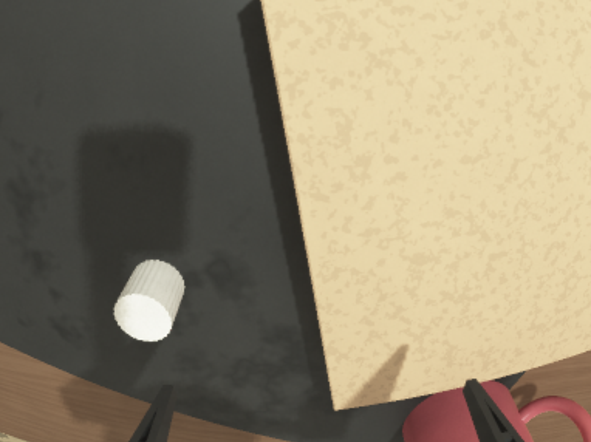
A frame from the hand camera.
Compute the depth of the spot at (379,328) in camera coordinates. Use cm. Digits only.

16.5

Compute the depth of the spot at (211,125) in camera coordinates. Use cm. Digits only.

15.8

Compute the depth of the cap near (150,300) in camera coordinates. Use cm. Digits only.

16.2

